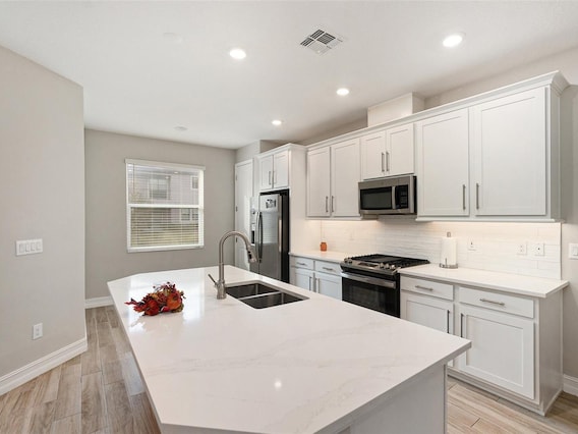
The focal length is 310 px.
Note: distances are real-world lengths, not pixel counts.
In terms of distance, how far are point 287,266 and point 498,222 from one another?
265 cm

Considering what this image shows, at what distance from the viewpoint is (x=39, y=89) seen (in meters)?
2.89

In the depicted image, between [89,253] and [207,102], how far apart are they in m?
2.97

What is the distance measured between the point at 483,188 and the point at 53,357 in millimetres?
4126

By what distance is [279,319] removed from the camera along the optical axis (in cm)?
153

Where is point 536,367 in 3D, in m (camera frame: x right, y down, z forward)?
(1.69, 1.03, 2.05)

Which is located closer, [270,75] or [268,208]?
[270,75]

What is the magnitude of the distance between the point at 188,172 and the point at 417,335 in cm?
505

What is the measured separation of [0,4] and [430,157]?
336cm

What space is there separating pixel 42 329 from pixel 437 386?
3.32 meters

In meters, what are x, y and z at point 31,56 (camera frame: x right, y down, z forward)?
(-2.15, -1.34, 2.71)

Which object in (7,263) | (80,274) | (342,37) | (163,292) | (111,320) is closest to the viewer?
(163,292)

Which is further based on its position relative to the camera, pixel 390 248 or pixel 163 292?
pixel 390 248

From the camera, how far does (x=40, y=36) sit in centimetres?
240

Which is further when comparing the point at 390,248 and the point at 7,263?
the point at 390,248

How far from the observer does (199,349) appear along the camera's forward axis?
121 centimetres

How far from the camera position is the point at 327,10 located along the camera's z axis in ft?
6.47

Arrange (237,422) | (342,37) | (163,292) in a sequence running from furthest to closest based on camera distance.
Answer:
(342,37) > (163,292) > (237,422)

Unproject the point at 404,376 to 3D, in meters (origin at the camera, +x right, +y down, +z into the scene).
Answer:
(0.38, 0.52, 0.99)

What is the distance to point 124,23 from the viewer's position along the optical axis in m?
2.18

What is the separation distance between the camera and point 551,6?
73.6 inches

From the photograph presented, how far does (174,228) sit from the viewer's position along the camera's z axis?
5.50 metres

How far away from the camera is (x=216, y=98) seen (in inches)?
136
